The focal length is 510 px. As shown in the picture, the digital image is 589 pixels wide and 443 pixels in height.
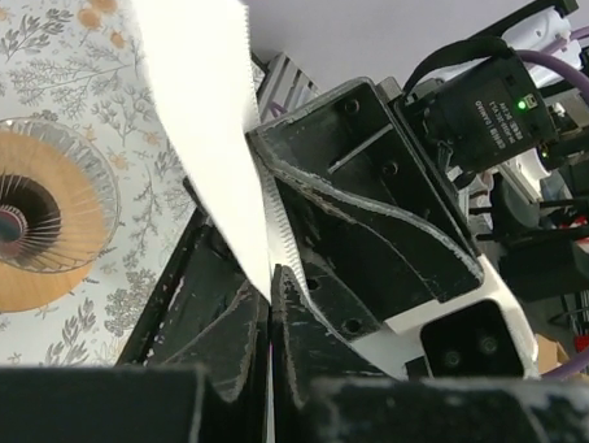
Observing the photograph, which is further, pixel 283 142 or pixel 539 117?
pixel 539 117

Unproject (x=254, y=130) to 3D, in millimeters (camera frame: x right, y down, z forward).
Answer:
(-12, -28, 157)

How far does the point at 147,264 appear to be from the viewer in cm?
55.0

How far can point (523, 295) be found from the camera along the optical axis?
10.645 feet

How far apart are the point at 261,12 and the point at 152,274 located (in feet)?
1.57

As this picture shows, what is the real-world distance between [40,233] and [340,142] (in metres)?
0.24

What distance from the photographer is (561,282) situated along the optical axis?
312.4 cm

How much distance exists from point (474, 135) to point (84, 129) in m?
0.42

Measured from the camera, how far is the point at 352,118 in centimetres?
20.5

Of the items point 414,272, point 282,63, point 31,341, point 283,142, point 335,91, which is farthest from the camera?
point 282,63

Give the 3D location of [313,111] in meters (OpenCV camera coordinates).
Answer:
(0.007, -0.039, 0.181)

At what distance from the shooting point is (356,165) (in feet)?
0.66

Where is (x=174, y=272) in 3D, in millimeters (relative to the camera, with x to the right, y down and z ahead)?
(-137, 57, 576)

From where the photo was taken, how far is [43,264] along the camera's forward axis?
0.32 metres

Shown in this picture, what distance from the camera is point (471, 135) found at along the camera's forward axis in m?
0.28

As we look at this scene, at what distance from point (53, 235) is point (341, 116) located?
233 mm

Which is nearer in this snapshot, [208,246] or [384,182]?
[384,182]

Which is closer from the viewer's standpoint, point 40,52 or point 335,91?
point 335,91

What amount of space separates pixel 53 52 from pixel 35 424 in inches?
23.73

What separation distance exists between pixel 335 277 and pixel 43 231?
8.81 inches

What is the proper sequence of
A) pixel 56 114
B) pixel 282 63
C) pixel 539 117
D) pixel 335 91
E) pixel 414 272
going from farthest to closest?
pixel 282 63 > pixel 56 114 > pixel 539 117 > pixel 414 272 > pixel 335 91

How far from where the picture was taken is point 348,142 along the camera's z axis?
20.2 centimetres

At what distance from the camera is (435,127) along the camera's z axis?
0.909 feet
